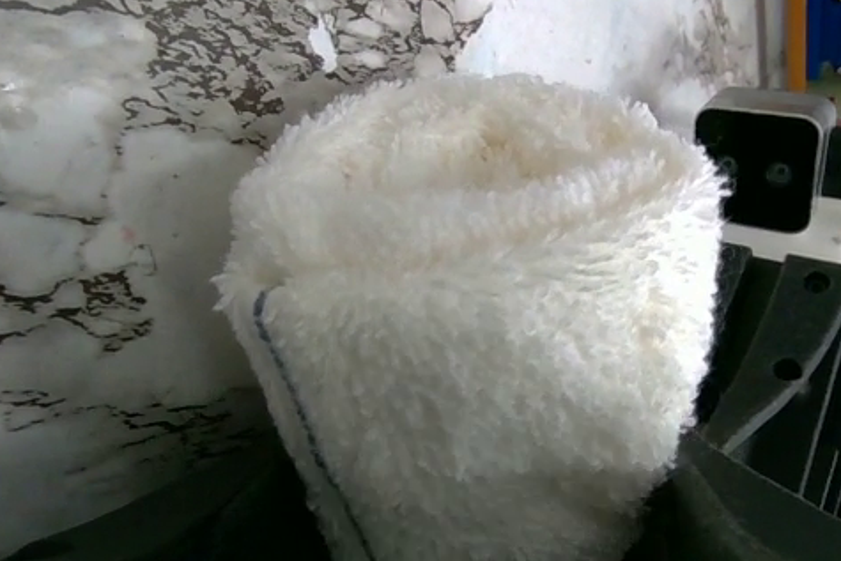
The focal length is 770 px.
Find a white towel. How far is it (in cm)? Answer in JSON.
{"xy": [466, 282], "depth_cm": 9.0}
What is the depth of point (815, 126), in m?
0.24
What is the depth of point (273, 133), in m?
0.13
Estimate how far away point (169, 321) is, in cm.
11.5
